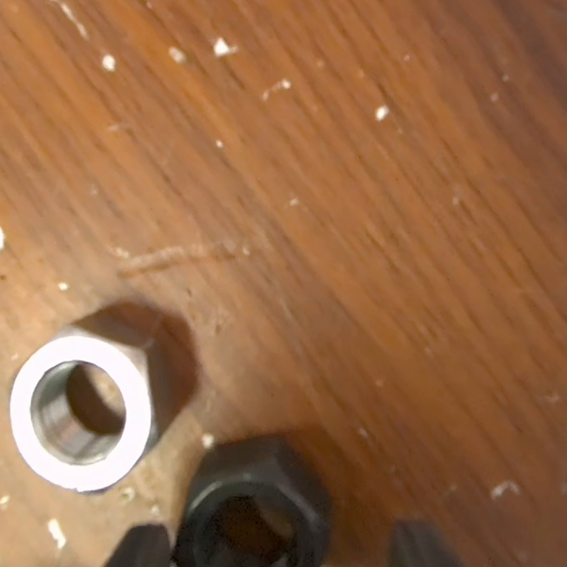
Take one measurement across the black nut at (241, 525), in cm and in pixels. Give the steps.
Real span ≈ 2.4 cm
Endpoints: (184, 512), (328, 546)
Span in pixels = sqrt((328 - 184)^2 + (546 - 512)^2) = 148 px
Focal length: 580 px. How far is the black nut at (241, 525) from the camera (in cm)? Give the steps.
Distance = focal length * real span / span in pixels = 580 * 2.4 / 148 = 9.4 cm
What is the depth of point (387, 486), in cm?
10.5
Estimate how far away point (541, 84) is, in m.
0.104
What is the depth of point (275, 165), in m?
0.107
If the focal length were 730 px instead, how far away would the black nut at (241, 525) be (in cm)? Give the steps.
Distance = focal length * real span / span in pixels = 730 * 2.4 / 148 = 11.8 cm
